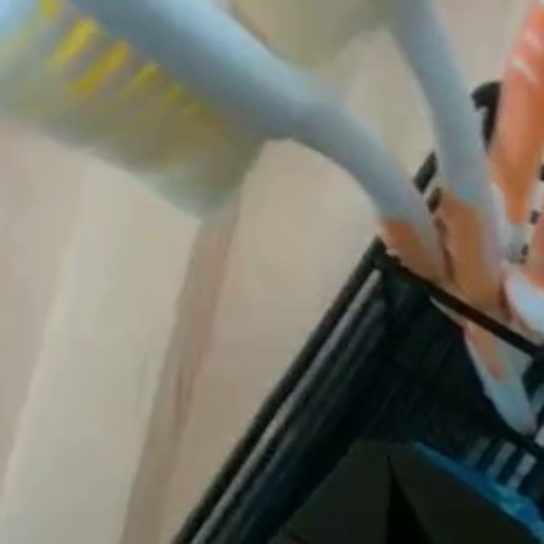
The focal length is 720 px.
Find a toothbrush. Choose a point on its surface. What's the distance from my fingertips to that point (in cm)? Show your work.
Where the fingertips would meet: at (385, 471), depth ≈ 11.0 cm
Toothbrush: at (125, 68), depth ≈ 5.3 cm
Ahead = object depth − fingertip depth = 5.3 − 11.0 = -5.7 cm
Right of the fingertips ≈ -2.4 cm
Down from the fingertips ≈ -4.0 cm
Total distance = √(ahead² + right² + down²) = √((-5.7)² + (-2.4)² + (-4.0)²) = 7.4 cm
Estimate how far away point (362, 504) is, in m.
0.08
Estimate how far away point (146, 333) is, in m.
0.24
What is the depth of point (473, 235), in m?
0.11
